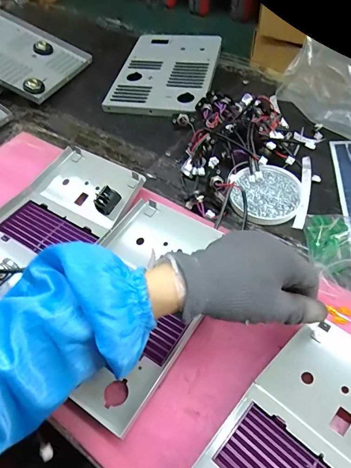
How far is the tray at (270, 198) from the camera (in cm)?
48.1
